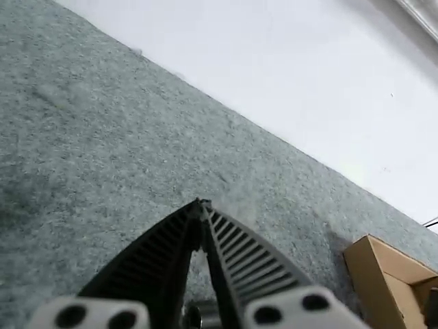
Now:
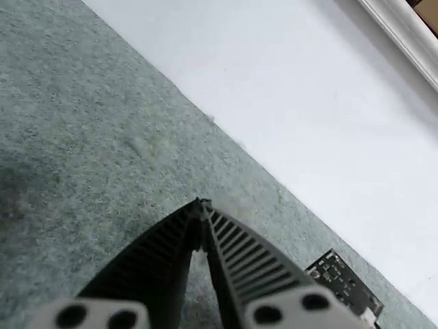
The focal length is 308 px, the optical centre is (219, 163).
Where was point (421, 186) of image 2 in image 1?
[366, 80]
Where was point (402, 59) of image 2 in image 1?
out of view
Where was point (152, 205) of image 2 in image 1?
[80, 155]
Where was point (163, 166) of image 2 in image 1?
[87, 112]
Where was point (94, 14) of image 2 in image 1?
out of view
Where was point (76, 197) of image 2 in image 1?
out of view
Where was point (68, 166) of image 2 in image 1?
out of view
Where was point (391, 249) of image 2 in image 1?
[347, 149]
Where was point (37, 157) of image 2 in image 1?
out of view
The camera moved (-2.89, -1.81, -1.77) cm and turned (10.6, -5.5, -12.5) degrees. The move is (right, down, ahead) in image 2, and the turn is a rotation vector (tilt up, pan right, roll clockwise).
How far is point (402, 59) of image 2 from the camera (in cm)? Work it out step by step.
Same point in image 1: out of view, so can't triangulate
Depth by eye ≈ 37.7 cm
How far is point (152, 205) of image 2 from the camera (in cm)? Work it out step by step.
Same point in image 1: (80, 155)
Lens distortion: small
Corrected for the turn = (80, 155) rotated by (-10.6, 5.5, 12.5) degrees = (112, 185)
Disparity in x = 112 - 152 = -40 px
Pixels from centre = 112 - 219 = -107 px
Depth = (focal length · move right - pixels from centre · move ahead) / disparity = (308 · (-2.89) - (-107) · (-1.77)) / (-40) = (-890.12 - 189.39) / (-40) = -1079.51 / (-40) = 27.0 cm
